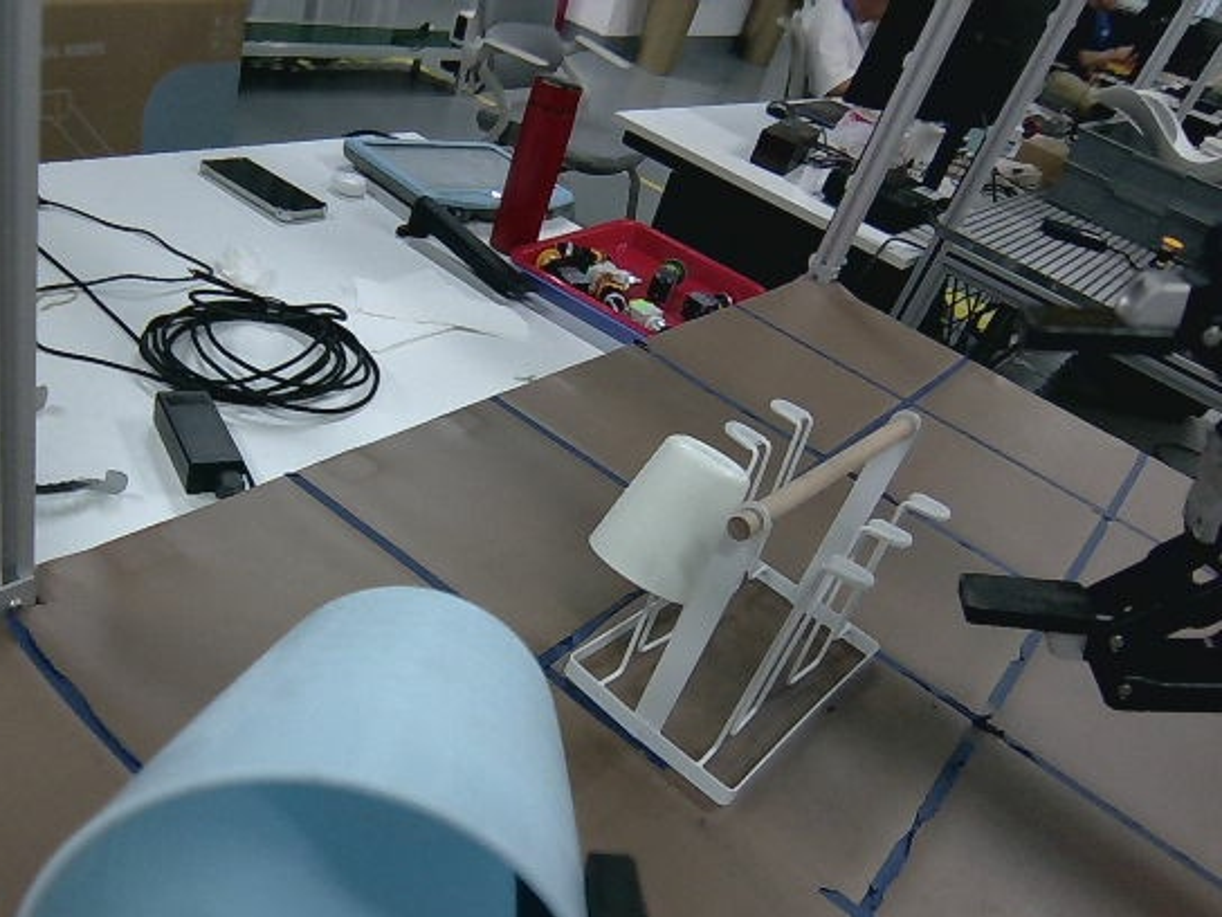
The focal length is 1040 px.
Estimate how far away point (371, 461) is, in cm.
80.1
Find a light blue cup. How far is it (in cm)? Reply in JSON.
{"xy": [320, 848], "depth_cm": 18.2}
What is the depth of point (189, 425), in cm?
85.5
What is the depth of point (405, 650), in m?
0.166
